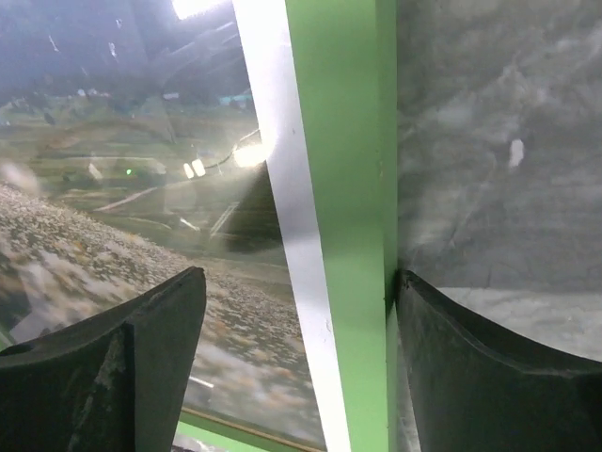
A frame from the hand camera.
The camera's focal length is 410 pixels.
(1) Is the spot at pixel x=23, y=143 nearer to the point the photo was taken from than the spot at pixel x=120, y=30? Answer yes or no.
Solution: no
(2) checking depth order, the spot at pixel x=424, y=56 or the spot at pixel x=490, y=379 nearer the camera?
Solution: spot at pixel x=490, y=379
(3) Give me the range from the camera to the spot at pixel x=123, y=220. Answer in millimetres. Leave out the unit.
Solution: 186
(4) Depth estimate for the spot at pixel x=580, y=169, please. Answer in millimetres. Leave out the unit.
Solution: 104
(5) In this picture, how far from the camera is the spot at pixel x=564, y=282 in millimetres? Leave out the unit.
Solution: 126
